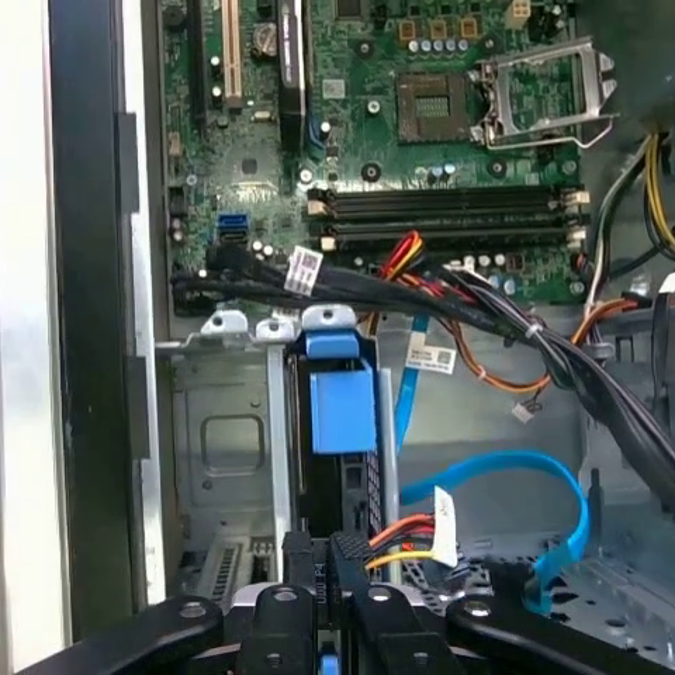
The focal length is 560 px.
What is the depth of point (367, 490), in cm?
18.8
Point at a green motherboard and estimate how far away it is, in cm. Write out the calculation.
Pixel: (394, 104)
Edges: (168, 151), (577, 151)
Size in the image = 577 − 168 = 409 px
Real size ≈ 24.1 cm
Depth = focal length × real size ÷ size in the image = 560 × 24.1 ÷ 409 = 33.0 cm
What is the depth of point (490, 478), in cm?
34.2
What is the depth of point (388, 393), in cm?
19.4
